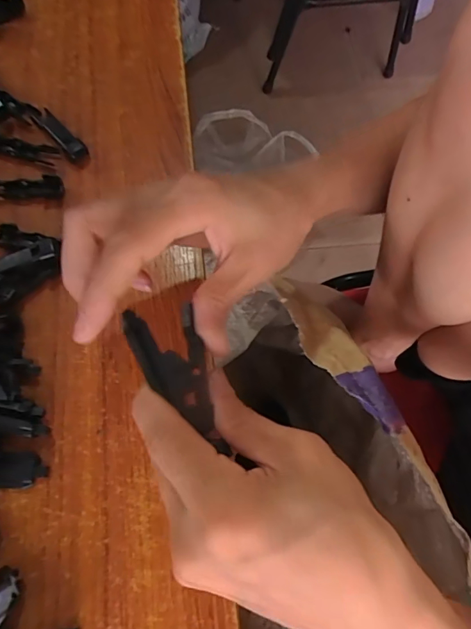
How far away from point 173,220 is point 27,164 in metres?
0.187

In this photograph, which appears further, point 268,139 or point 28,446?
point 268,139

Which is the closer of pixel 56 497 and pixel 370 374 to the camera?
pixel 56 497

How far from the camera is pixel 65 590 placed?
21.5cm

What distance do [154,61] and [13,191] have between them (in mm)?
156

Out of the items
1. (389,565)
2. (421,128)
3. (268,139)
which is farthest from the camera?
(268,139)

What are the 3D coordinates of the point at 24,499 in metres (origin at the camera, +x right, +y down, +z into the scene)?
(-0.112, 0.098, 0.229)

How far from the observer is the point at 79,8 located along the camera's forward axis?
1.182ft

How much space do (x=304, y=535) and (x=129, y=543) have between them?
0.407 feet

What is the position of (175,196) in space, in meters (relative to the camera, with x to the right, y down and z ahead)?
(-0.025, -0.049, 0.180)

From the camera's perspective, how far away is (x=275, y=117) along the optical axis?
1168 mm

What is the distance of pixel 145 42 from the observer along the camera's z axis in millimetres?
356

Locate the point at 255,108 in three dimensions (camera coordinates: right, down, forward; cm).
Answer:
(5.3, -55.3, 115.6)

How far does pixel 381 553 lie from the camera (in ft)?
0.487

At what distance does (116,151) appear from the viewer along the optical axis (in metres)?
0.309

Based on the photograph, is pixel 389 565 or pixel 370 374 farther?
pixel 370 374

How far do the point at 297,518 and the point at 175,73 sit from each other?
1.086ft

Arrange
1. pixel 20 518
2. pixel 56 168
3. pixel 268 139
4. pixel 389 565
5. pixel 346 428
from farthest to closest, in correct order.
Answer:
pixel 268 139 → pixel 346 428 → pixel 56 168 → pixel 20 518 → pixel 389 565

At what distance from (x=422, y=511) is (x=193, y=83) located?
43.75 inches

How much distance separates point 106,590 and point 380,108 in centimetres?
135.7

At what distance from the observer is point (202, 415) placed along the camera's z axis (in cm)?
18.0

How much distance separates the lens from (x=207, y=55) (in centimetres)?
119.5

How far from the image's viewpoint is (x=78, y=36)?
351 millimetres
